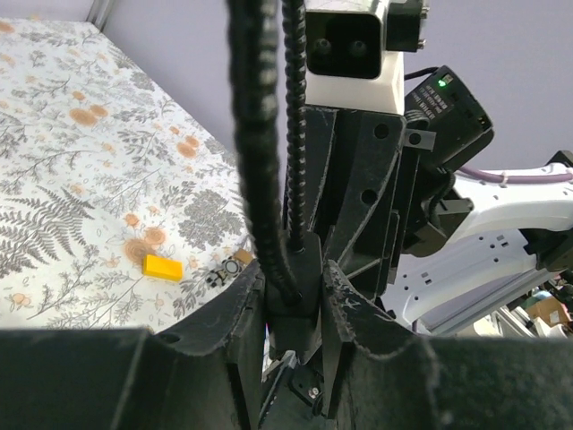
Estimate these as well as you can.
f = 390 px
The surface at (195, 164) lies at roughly 732 mm from the camera.
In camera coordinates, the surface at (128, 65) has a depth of 813 mm.
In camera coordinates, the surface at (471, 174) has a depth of 367 mm.
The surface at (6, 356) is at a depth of 34 mm.
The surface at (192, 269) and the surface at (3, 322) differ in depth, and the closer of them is the surface at (3, 322).
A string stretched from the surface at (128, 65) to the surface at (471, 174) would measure 730 mm.
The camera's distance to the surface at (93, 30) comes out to 818 mm.
